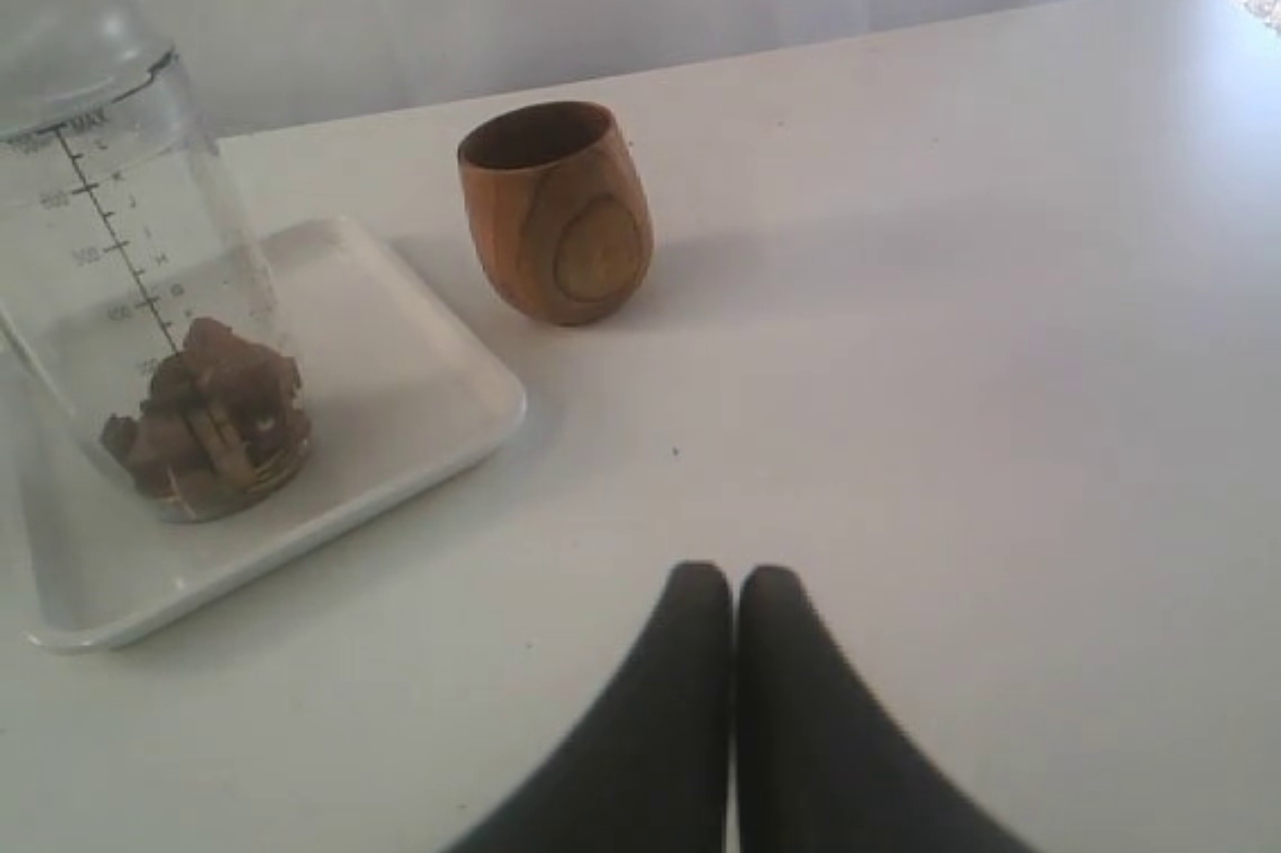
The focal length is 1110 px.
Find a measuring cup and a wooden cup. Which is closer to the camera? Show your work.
Measuring cup: at (136, 269), depth: about 36.7 cm
Wooden cup: at (558, 208), depth: about 47.0 cm
Comparison: 36.7 < 47.0
Answer: measuring cup
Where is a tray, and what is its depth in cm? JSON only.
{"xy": [382, 407], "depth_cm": 46.9}
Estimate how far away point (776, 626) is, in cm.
10.3
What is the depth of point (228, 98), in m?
0.811
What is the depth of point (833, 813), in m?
0.072
